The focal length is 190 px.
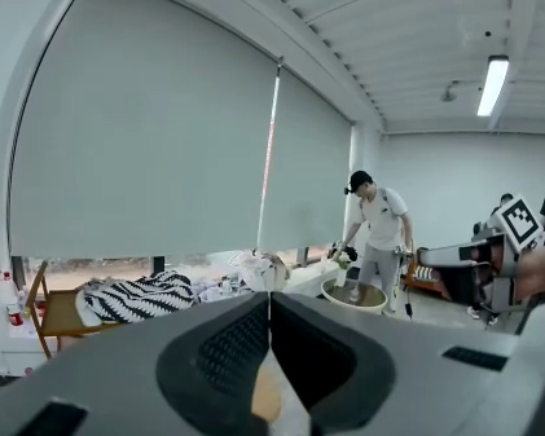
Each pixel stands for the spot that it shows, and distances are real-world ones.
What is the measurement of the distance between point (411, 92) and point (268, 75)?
214.6 centimetres

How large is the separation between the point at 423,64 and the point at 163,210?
9.791 feet

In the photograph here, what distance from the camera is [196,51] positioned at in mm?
1055

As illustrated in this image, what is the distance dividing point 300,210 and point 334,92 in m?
1.539

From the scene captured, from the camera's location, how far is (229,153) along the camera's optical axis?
4.612ft

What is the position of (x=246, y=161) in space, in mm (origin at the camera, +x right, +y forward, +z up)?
(-210, 1523, 459)

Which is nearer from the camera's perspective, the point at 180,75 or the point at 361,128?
the point at 180,75

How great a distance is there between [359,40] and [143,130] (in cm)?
217.2

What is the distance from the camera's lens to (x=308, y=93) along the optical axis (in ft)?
6.387

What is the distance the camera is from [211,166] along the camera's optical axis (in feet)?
4.333

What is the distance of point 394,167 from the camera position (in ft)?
10.723

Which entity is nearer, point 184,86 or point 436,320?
point 184,86

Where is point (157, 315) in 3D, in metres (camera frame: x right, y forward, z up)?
(-0.447, 0.669, -0.388)

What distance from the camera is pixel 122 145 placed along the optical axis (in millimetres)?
902

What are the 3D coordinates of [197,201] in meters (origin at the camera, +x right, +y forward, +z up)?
(-0.516, 1.289, 0.111)

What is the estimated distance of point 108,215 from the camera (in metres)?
0.911

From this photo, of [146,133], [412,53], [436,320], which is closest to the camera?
[146,133]

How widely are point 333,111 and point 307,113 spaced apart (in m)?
0.634

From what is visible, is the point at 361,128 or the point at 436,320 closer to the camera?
the point at 436,320

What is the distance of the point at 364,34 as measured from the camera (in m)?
1.345

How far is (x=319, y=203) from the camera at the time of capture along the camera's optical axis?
2.333 metres

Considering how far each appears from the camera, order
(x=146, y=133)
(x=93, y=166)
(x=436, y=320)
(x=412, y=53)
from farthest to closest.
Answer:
1. (x=436, y=320)
2. (x=412, y=53)
3. (x=146, y=133)
4. (x=93, y=166)

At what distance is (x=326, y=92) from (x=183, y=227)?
2.200 meters
